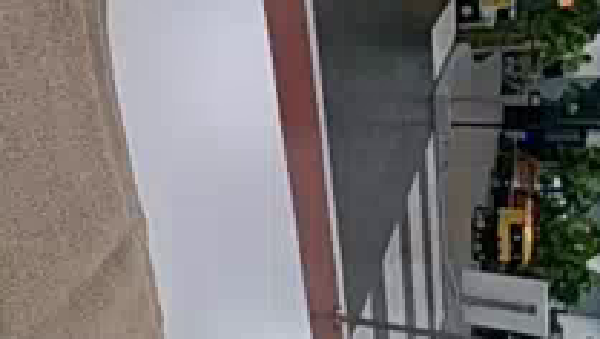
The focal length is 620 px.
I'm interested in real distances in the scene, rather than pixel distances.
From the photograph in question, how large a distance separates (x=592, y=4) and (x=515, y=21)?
4.043 ft

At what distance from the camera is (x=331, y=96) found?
347.6 centimetres

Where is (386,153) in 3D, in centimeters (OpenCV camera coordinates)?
(59.3, -12.6, 467.2)

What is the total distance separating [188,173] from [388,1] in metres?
4.557

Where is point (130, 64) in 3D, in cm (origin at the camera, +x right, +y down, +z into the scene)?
(-9.6, -5.9, 33.9)

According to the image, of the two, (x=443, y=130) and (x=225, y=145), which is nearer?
(x=225, y=145)

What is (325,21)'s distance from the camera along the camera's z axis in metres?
3.342

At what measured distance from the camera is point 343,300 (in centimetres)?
373.2

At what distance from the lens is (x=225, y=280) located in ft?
1.505

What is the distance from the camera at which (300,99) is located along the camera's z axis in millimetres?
3029

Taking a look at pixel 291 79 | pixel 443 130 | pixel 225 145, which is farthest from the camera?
pixel 443 130

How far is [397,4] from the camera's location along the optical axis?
5002 mm

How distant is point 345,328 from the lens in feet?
12.520

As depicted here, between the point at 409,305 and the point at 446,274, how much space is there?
70.18 inches

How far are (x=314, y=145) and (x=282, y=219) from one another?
8.861ft

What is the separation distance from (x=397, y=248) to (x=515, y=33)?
15.021 ft

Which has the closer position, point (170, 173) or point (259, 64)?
point (170, 173)

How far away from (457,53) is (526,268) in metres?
3.459

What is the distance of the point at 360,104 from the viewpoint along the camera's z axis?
4.016 m

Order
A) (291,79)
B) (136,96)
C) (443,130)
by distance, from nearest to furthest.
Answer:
(136,96) < (291,79) < (443,130)

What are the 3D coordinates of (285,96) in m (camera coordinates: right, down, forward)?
(-0.073, -0.338, 2.876)

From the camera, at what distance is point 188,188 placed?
403mm
